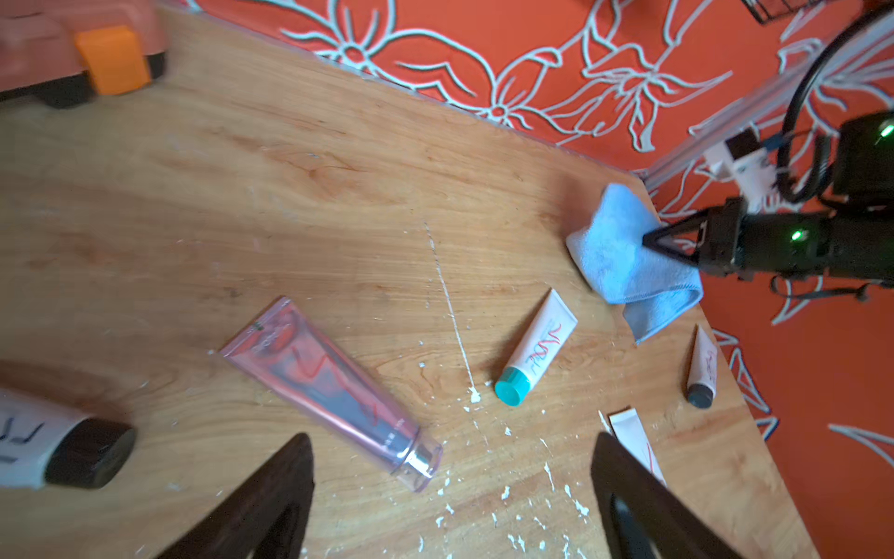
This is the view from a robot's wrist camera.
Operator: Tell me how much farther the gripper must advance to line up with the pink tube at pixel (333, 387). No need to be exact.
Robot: The forward offset of the pink tube at pixel (333, 387) from the gripper's fingertips along the tool axis is 10 cm.
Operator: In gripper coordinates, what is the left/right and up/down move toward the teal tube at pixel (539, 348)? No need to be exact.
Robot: The in-plane displacement from the gripper axis to the teal tube at pixel (539, 348) amounts to 9 cm right and 12 cm down.
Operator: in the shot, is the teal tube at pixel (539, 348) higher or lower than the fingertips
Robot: In the shot, the teal tube at pixel (539, 348) appears higher than the fingertips.
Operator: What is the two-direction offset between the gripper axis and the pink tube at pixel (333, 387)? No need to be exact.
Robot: Aligning the claw with the pink tube at pixel (333, 387) in the gripper's own frame takes 8 cm left and 7 cm down.
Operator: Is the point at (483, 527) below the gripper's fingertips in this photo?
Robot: Yes.
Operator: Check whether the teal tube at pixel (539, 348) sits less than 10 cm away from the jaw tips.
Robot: No.
